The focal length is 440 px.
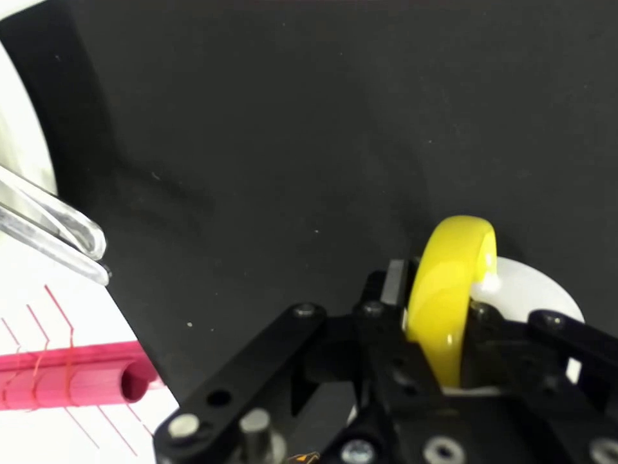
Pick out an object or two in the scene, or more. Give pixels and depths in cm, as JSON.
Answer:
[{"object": "pink roll", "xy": [43, 390], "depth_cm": 29.7}]

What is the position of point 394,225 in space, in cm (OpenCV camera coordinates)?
(4.0, -0.3, 20.4)

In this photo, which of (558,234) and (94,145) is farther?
(94,145)

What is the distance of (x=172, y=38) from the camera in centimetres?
18.7

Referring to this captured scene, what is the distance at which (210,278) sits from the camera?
0.24m

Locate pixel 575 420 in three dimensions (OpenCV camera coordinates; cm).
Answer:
(4.6, 3.2, 7.5)

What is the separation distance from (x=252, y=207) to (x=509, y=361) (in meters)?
0.15

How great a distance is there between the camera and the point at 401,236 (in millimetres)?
206

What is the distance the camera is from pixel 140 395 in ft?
0.95

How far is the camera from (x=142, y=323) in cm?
27.3

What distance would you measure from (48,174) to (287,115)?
116 millimetres

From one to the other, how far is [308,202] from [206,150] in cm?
5.3

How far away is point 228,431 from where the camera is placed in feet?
0.27

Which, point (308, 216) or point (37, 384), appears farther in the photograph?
point (37, 384)

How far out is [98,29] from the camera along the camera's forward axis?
19.3 cm

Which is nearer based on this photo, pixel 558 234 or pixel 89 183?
pixel 558 234

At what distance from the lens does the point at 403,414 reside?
78mm

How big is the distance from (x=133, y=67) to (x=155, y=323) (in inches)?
5.83
